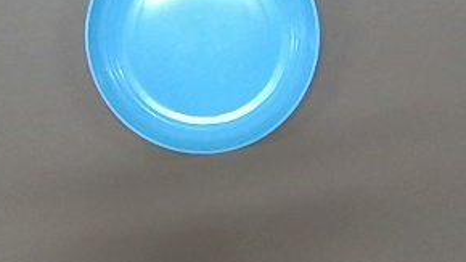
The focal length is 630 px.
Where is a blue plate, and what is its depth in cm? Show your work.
Pixel: (201, 23)
Edges: (87, 36), (318, 36)
Span in pixels = 318 - 87 = 231 px
Actual span ~ 19.6 cm
Depth = focal length * actual span / span in pixels = 630 * 19.6 / 231 = 53.5 cm
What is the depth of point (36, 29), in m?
0.55
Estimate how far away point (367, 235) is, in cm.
58.3
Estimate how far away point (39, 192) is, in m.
0.57
